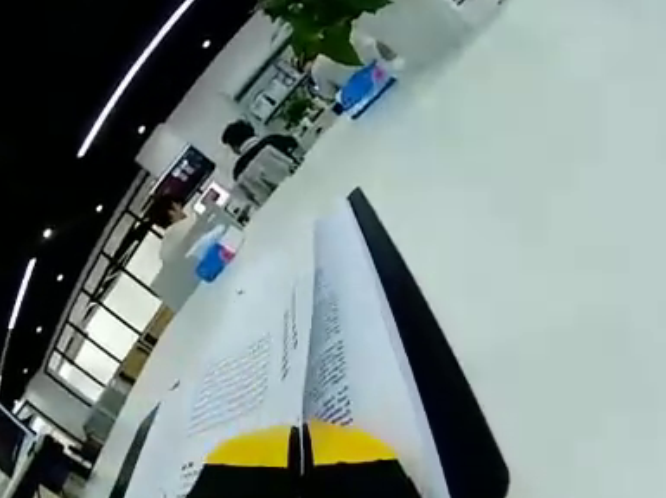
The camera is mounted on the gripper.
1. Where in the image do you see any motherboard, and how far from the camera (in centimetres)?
I don't see any motherboard in this image.
2. Find a page and give the pixel.
(341, 332)
